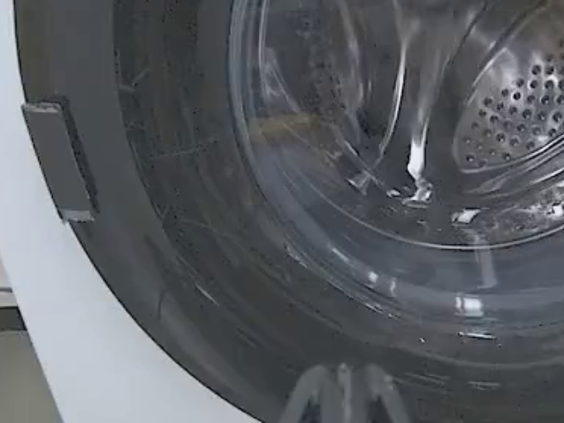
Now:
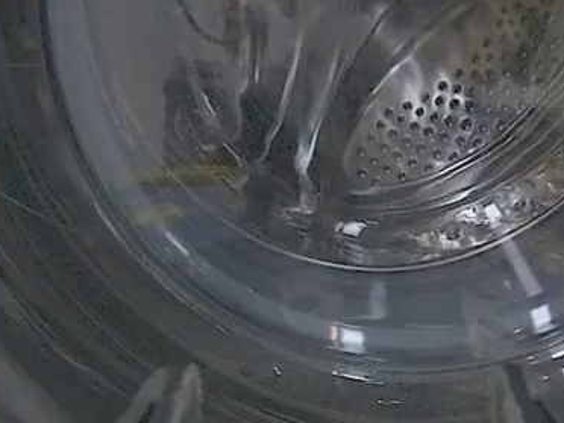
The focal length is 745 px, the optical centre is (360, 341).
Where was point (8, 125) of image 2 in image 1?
[211, 180]
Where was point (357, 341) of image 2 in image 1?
[476, 307]
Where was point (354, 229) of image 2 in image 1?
[466, 217]
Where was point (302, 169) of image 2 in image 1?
[415, 166]
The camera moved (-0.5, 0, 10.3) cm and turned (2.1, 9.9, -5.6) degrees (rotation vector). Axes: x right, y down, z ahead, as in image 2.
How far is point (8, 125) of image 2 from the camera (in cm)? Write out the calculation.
Match in image 1: (211, 180)
Lens distortion: small
With the camera's turn undone = (211, 180) rotated by (-2.1, -9.9, 5.6) degrees = (89, 180)
Shift in x = 89 - 8 = 81 px
Pixels from centre = 89 - 360 = -271 px
Depth = (focal length * move right - pixels from centre * move ahead) / shift = (745 * (-0.5) - (-271) * 10.3) / 81 = (-372.5 - (-2791.3)) / 81 = 2418.8 / 81 = 29.9 cm
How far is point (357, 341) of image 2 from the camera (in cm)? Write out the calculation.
Match in image 1: (476, 307)
Lens distortion: small
With the camera's turn undone = (476, 307) rotated by (-2.1, -9.9, 5.6) degrees = (348, 340)
Shift in x = 348 - 357 = -9 px, too small to triangulate
Depth ~ 38.4 cm
